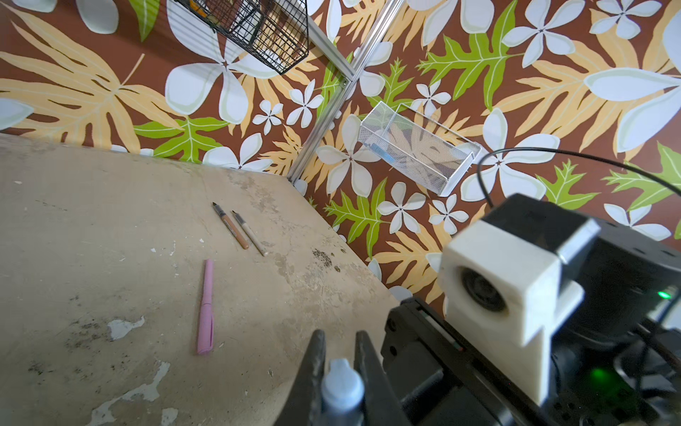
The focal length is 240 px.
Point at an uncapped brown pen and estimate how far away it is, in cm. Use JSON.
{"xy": [230, 224], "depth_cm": 45.8}
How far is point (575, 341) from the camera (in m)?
0.14
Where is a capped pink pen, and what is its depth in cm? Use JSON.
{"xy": [206, 308], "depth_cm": 30.6}
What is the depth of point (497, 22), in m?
0.59
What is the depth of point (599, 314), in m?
0.13
